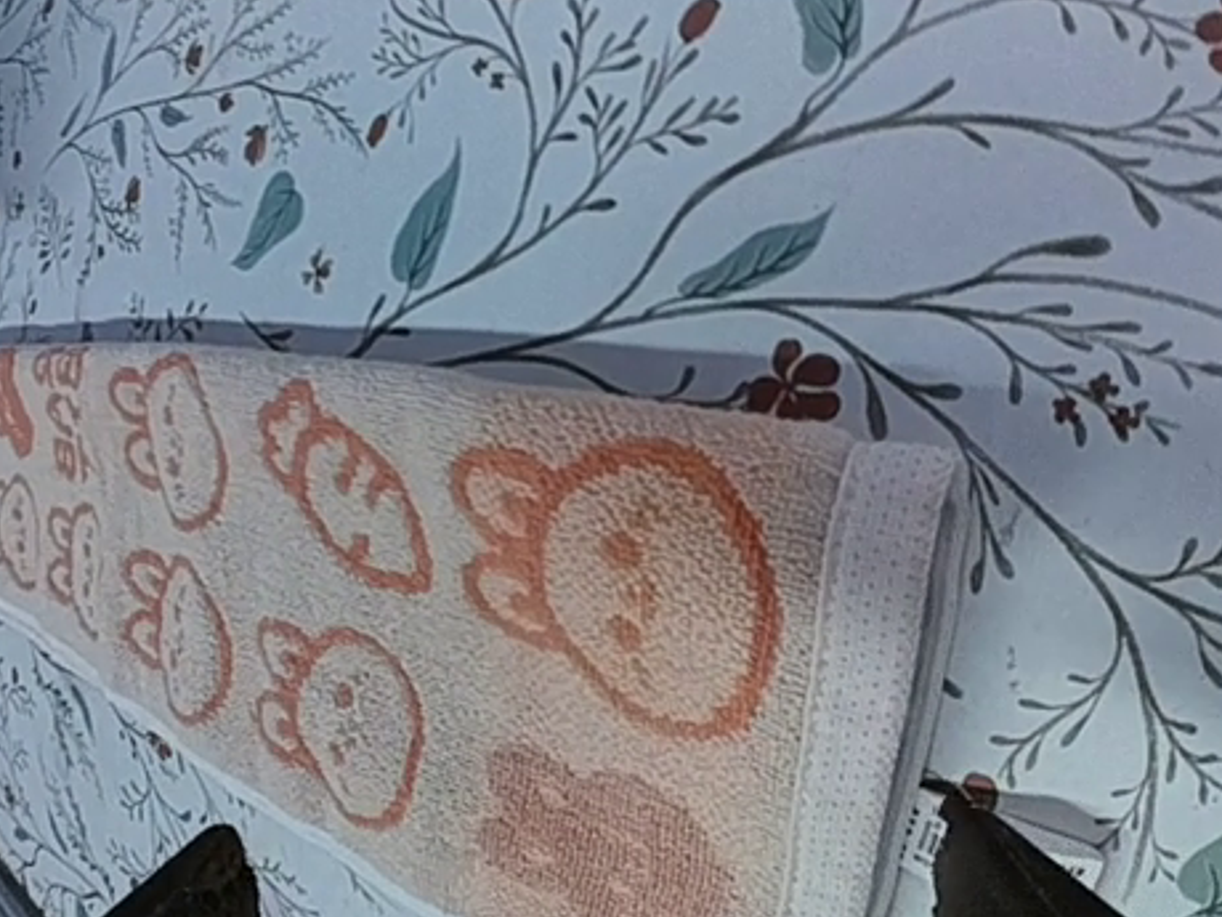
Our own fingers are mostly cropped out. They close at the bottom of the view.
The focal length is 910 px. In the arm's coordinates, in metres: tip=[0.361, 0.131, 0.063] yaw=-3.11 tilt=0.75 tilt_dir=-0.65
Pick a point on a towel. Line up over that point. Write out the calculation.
Towel: at (577, 657)
Going straight down, the gripper lands at: (768, 752)
Offset right in the image ≈ -0.039 m
Offset up in the image ≈ 0.009 m
Image right, in the arm's axes = (cos(yaw), sin(yaw)) = (cos(-3.11), sin(-3.11)) = (-1.000, -0.032)
Image up, in the arm's axes = (-sin(yaw), cos(yaw)) = (0.032, -1.000)
Move = offset right × image right + offset up × image up = -0.039 × (-1.000, -0.032) + 0.009 × (0.032, -1.000) = (0.039, -0.008) m
Target = tip + move = (0.361, 0.131) + (0.039, -0.008) = (0.400, 0.123) m
Length of the move = √(0.039² + (-0.008)²) = 0.040 m
Lined up before moving (within 0.02 m)? 0.040 ≥ 0.02, so no
